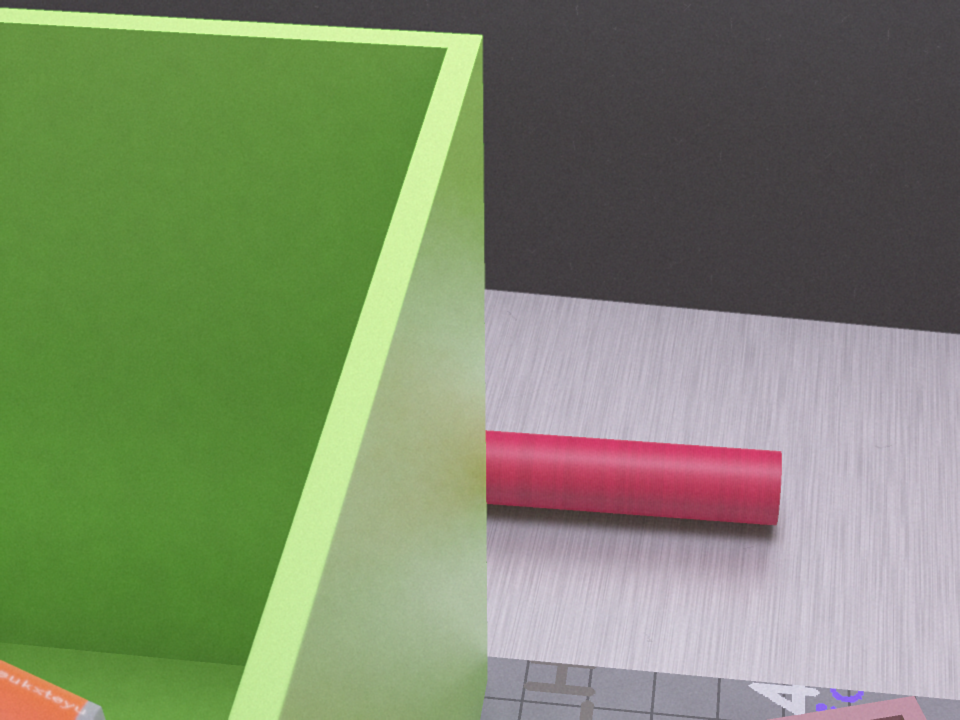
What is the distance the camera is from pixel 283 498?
1.808ft

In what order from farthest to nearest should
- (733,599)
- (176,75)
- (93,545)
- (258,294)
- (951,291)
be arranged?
1. (951,291)
2. (733,599)
3. (93,545)
4. (258,294)
5. (176,75)

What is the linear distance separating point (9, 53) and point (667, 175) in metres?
0.453

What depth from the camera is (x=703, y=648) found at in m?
0.604

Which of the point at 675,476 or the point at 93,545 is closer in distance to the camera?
the point at 93,545

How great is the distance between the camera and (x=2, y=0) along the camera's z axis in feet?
2.916

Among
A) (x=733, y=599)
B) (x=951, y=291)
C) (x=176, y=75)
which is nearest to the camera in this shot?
(x=176, y=75)

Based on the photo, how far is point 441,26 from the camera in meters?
0.856

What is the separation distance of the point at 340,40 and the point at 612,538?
242mm

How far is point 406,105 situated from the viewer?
18.45 inches

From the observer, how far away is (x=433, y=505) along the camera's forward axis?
439mm

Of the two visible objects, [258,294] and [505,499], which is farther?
[505,499]

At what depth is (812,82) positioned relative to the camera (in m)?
0.840

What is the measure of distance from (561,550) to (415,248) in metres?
0.270

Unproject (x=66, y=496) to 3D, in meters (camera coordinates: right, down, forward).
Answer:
(-0.121, 0.040, 0.562)

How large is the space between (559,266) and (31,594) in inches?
15.49

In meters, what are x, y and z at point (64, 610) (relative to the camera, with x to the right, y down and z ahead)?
(-0.128, 0.077, 0.591)

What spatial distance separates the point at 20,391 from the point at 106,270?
0.053m

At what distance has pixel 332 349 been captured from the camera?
1.695 ft

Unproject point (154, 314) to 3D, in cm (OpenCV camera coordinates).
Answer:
(-8.8, -1.2, 51.8)

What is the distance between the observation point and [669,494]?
63.8cm

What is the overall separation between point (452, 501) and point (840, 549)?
0.211 metres
